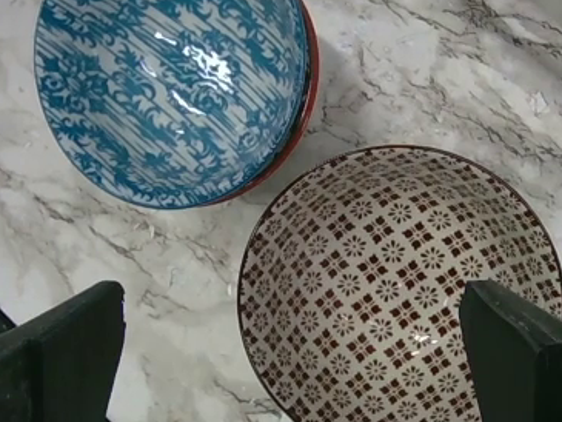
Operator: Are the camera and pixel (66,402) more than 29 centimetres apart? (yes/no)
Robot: No.
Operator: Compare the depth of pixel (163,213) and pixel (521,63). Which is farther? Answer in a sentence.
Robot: Between pixel (163,213) and pixel (521,63), the more distant from the lens is pixel (163,213).
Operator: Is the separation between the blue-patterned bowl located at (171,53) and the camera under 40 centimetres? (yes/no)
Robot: Yes.
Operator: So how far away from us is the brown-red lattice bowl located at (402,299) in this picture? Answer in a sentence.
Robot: The z-distance from the camera to the brown-red lattice bowl located at (402,299) is 26.0 centimetres.
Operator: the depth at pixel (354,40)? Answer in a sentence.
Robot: In this image, the depth of pixel (354,40) is roughly 30.9 centimetres.
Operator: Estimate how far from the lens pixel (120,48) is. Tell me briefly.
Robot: The camera depth at pixel (120,48) is 28.4 centimetres.
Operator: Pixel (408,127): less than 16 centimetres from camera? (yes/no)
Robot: No.
